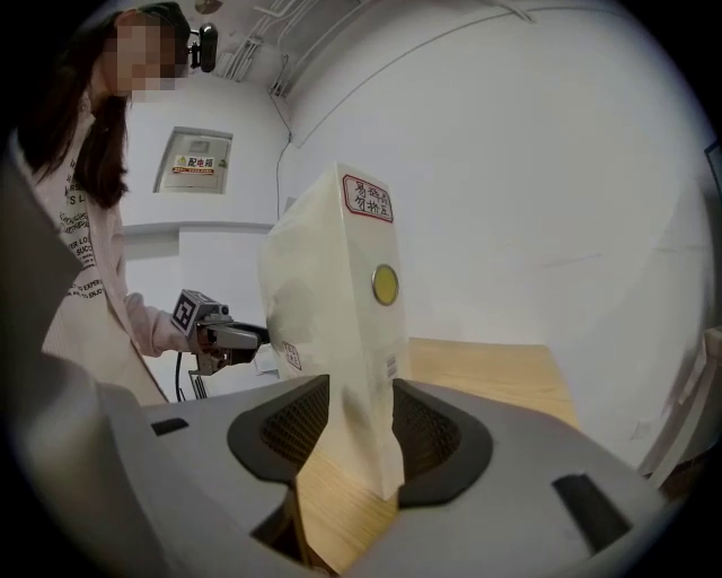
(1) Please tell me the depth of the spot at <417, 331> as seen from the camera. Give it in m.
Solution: around 0.637 m
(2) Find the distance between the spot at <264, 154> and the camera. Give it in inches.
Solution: around 36.1 in
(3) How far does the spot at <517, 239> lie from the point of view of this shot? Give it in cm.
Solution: around 37.9 cm
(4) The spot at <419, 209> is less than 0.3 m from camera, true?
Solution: no
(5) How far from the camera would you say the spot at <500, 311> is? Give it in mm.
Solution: around 439 mm
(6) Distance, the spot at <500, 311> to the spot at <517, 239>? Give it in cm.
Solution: around 21.7 cm
